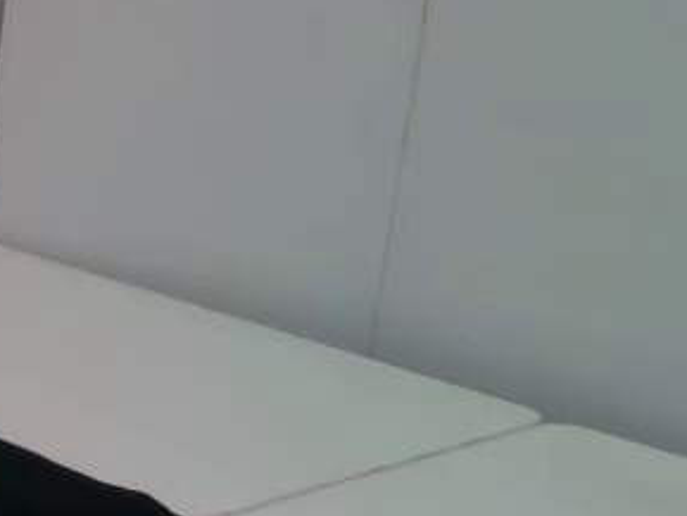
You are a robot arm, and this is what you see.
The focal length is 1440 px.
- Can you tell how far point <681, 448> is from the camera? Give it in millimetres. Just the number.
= 939
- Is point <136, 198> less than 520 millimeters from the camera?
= No
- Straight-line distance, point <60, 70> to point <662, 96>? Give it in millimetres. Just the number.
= 493
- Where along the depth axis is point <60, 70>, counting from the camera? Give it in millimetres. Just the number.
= 1178
